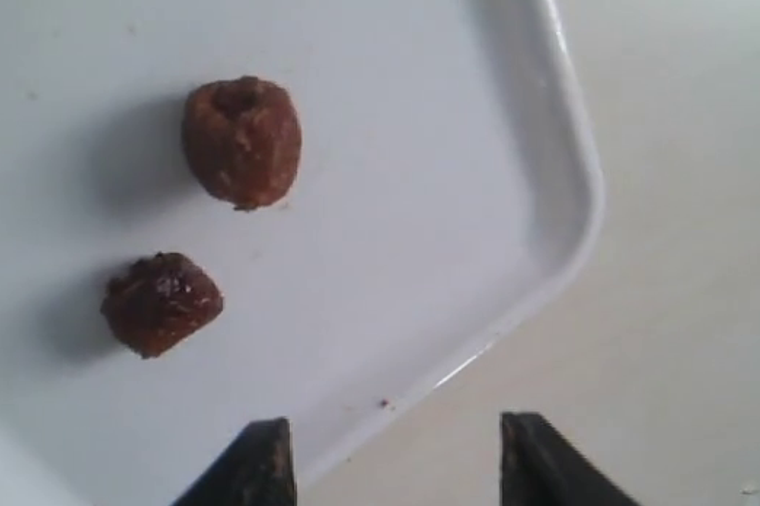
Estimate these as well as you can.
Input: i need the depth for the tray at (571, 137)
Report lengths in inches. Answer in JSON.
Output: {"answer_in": 8.6}
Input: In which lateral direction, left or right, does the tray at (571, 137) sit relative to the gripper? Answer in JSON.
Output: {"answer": "right"}
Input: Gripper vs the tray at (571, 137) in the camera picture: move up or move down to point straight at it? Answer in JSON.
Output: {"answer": "up"}
